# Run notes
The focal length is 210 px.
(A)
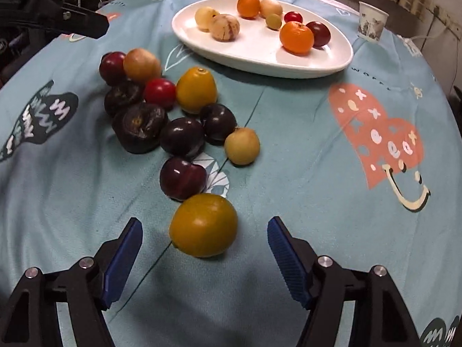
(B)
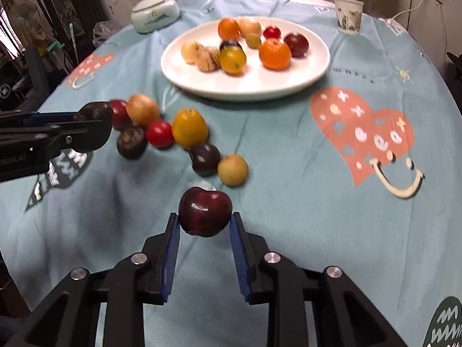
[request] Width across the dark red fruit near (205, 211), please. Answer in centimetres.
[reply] My estimate is 3.0 centimeters.
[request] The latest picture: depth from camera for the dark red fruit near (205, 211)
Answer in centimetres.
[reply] Maybe 11.0 centimeters.
